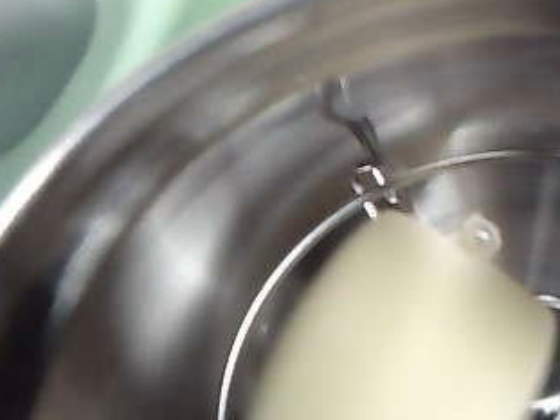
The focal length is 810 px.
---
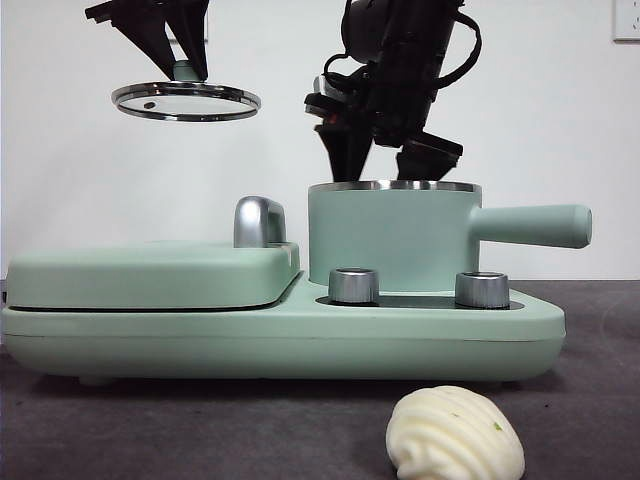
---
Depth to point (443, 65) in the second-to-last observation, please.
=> about 4.1 in
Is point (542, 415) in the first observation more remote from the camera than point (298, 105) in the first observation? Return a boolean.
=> true
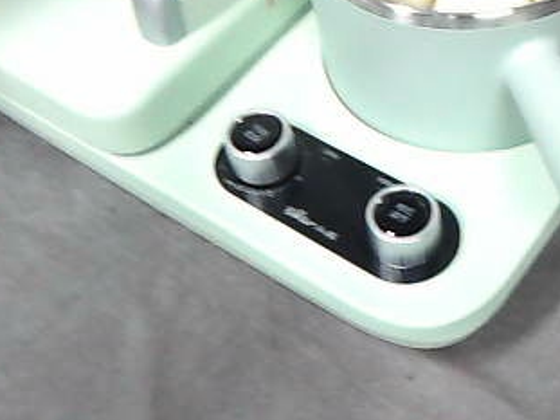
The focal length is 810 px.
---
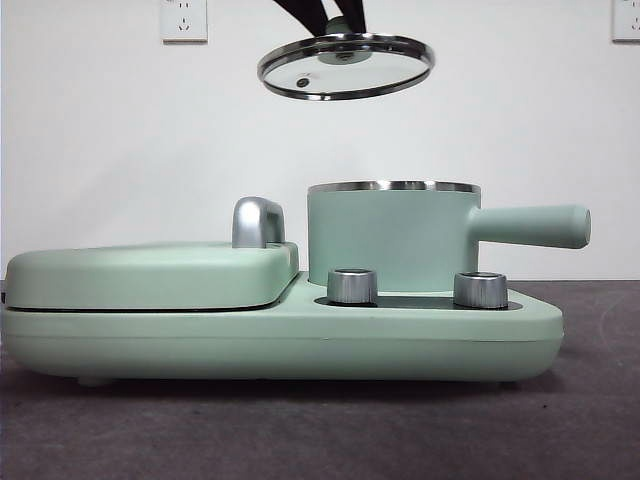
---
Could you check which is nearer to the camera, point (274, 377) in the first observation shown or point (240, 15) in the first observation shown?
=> point (240, 15) in the first observation shown
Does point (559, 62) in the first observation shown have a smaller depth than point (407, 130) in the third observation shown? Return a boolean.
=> true
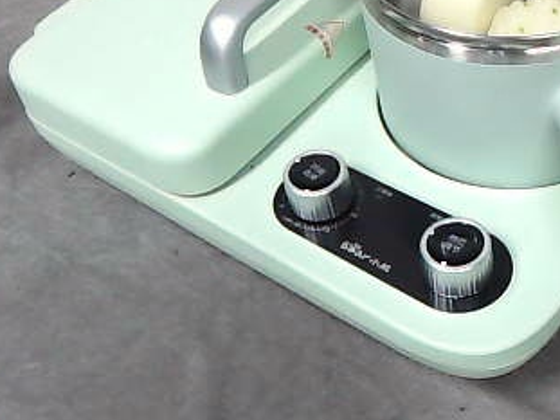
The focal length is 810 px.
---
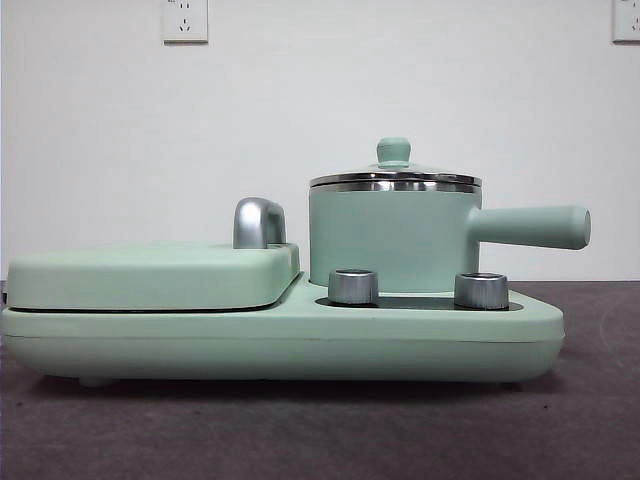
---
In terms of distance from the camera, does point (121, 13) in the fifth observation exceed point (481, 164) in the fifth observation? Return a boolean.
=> true
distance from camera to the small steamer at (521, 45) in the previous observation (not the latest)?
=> about 13.3 in
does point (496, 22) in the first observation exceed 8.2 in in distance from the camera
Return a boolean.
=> false
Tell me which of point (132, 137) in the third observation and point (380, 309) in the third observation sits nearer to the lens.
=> point (380, 309) in the third observation
